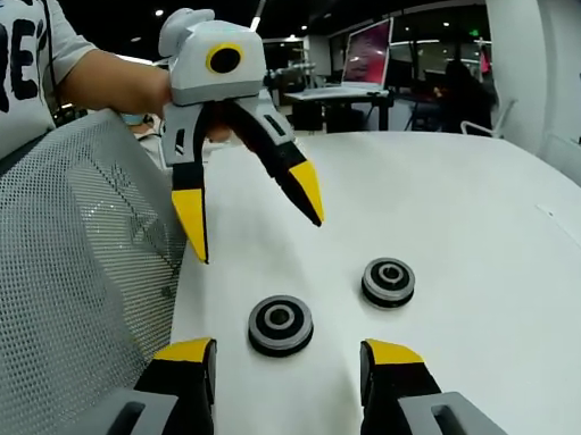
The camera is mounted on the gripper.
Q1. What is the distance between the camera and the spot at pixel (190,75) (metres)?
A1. About 0.141 m

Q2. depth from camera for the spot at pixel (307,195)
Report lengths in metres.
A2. About 0.172 m

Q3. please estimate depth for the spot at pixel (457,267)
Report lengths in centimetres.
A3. About 18.6 cm

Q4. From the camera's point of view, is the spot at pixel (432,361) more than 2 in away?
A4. Yes

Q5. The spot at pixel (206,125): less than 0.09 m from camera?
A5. No

